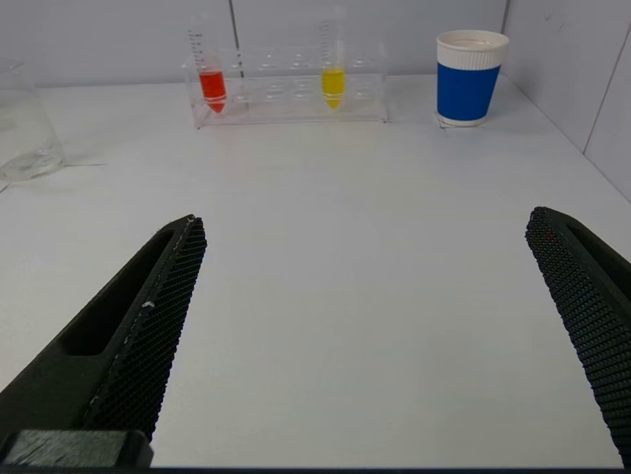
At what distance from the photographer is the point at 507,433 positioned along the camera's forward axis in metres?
0.212

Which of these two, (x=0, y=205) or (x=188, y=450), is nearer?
(x=188, y=450)

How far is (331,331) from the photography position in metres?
0.273

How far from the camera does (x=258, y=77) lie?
0.669 metres

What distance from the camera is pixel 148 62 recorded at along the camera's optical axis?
67.3cm

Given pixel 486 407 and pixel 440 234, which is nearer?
pixel 486 407

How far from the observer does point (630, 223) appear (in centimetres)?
33.9

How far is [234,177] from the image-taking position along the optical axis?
17.10 inches

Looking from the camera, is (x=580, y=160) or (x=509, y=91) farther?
(x=509, y=91)

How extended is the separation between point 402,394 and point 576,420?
3.54 inches

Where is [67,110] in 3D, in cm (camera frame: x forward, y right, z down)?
(61.2, -34.6, -17.7)

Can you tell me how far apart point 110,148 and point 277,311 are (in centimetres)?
33.8

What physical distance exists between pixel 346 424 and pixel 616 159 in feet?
1.142

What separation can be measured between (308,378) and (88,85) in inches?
26.03

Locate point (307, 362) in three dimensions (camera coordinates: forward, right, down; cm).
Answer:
(25.6, -0.5, 7.5)

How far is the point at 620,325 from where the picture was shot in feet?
0.261

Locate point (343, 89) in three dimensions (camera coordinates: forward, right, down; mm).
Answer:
(507, 34, -174)

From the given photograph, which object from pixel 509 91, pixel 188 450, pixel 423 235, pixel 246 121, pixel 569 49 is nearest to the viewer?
pixel 188 450

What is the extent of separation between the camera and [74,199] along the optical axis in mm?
420

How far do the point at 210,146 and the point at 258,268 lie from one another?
0.225m

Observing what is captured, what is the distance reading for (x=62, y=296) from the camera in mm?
314

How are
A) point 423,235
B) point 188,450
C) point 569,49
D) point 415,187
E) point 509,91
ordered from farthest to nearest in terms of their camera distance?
point 509,91 > point 569,49 > point 415,187 > point 423,235 > point 188,450

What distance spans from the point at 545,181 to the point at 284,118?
0.308 metres
